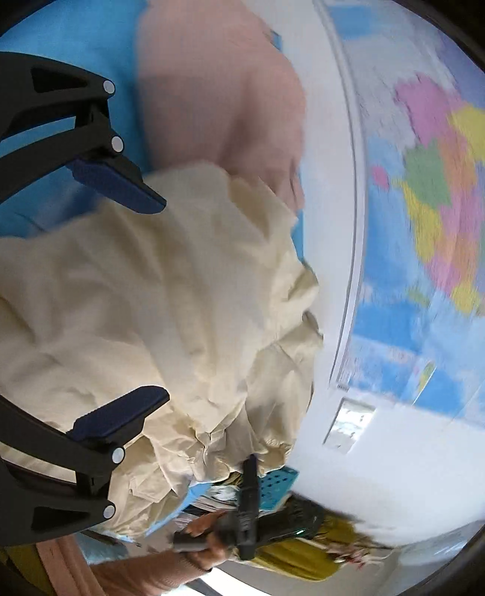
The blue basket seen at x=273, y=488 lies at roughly 27 inches from the camera.
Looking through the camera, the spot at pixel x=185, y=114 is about 6 inches away.
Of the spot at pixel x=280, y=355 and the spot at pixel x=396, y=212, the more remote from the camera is the spot at pixel x=280, y=355.
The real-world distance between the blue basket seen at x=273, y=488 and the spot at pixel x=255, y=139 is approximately 43 inches.
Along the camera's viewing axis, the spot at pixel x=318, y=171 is 12 inches out.
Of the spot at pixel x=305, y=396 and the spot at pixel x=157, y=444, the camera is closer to the spot at pixel x=157, y=444.
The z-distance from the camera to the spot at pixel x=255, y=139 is 9 inches.
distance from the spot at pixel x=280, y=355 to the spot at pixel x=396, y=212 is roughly 12 inches
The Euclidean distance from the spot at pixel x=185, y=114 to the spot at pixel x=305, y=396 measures 20 inches.
